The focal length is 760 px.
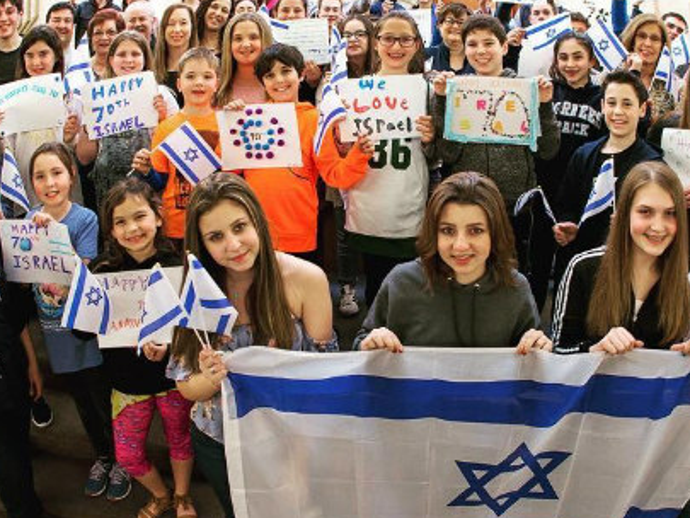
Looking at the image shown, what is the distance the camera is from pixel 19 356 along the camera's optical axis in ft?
10.3

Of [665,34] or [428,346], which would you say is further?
[665,34]

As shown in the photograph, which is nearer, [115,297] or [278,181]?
[115,297]

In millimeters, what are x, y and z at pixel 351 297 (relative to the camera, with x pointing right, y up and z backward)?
(44, -225, -4455)

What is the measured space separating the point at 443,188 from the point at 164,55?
2.71 meters

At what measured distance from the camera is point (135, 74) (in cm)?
381

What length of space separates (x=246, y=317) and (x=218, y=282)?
155 mm

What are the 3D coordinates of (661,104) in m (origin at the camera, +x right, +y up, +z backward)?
(1.74, 0.84, -4.04)

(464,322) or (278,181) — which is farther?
(278,181)

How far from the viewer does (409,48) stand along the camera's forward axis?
352cm

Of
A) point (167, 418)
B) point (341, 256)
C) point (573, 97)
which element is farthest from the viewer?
point (341, 256)

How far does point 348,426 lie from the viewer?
2567 mm

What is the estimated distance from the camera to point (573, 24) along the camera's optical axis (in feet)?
17.0

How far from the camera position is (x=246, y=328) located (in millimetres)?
2599

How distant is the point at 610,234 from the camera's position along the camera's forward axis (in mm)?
2627

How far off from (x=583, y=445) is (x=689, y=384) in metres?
0.42

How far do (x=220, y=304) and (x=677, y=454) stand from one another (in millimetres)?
1693

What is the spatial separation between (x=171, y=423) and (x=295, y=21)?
8.92 feet

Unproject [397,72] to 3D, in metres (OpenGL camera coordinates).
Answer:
(0.25, 0.88, -3.55)

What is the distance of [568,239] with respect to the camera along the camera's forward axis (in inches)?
132

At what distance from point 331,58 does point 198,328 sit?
280cm

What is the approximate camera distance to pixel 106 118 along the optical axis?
3786 millimetres

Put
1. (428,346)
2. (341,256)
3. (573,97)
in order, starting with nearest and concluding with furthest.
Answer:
(428,346) < (573,97) < (341,256)
